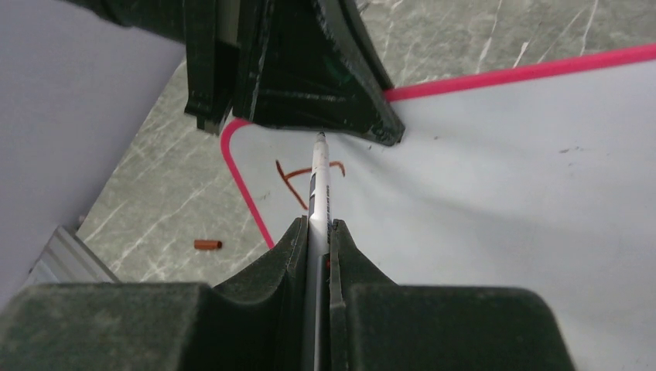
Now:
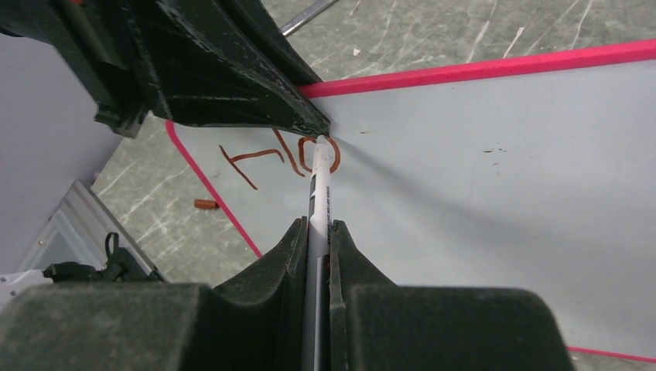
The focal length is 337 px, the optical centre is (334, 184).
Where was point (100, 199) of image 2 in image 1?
[87, 246]
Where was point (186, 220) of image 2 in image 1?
[186, 263]
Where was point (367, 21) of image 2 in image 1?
hidden
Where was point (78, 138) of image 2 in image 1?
[60, 182]
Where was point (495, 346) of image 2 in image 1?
on the gripper
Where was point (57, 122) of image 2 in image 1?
[36, 166]
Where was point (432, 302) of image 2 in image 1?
on the gripper
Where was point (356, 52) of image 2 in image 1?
hidden
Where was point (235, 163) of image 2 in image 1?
moved
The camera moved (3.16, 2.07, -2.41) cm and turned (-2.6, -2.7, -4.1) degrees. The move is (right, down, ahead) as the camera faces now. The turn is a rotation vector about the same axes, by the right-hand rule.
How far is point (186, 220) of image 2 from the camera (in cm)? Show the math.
Same point in image 1: (186, 263)
Lens distortion: small
Without the rotation = (186, 263) rotated by (2.6, 2.7, 4.1) degrees = (201, 236)
Parallax in y = 236 − 220 = 16 px
Pixels from centre = 236 − 184 = 52 px
Depth = (focal length × move down − pixels from centre × move ahead) ÷ parallax = (337 × 2.07 − 52 × (-2.41)) ÷ 16 = (697.59 − (-125.32)) ÷ 16 = 822.91 ÷ 16 = 51.4 cm
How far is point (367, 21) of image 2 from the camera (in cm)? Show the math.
Same point in image 1: hidden, so can't triangulate
Depth by eye ≈ 48.2 cm
